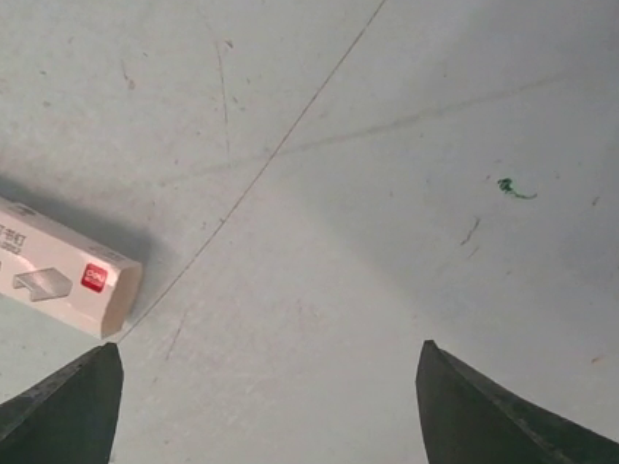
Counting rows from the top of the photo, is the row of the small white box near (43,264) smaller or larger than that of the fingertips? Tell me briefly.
The row number is smaller for the small white box near (43,264).
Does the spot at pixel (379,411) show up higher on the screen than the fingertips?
No.
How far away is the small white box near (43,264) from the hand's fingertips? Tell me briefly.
Looks like 107 mm.
